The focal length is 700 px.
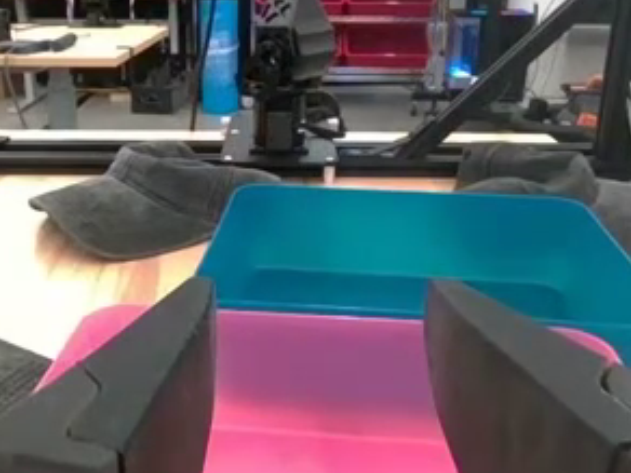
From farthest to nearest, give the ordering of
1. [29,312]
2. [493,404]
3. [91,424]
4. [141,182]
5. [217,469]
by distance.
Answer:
[141,182] > [29,312] > [217,469] > [493,404] > [91,424]

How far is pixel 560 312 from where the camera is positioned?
51.0cm

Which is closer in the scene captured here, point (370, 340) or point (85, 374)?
point (85, 374)

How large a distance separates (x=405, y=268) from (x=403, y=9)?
3407 mm

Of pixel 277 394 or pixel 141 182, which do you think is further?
pixel 141 182

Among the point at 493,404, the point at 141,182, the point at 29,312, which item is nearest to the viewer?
the point at 493,404

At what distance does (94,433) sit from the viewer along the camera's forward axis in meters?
0.06

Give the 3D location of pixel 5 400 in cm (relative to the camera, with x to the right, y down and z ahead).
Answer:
(-16.1, 8.5, 35.6)

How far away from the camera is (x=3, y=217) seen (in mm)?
629

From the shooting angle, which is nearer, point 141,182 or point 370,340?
point 370,340

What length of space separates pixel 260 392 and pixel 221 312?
0.05 meters

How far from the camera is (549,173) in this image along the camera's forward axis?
0.79 m

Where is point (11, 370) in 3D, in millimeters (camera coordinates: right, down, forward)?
(-167, 74, 377)

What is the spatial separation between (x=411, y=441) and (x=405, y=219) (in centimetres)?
20.8

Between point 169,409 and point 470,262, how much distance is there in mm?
493

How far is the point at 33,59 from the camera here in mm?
1896

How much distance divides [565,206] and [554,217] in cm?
1.1

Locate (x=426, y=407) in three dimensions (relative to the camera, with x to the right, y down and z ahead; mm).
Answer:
(55, 85, 363)

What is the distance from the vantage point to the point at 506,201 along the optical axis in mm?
527

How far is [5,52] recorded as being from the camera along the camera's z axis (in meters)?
1.92

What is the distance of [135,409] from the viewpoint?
66mm

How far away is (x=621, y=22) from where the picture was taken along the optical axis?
73.3cm

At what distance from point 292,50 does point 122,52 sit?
143.5cm
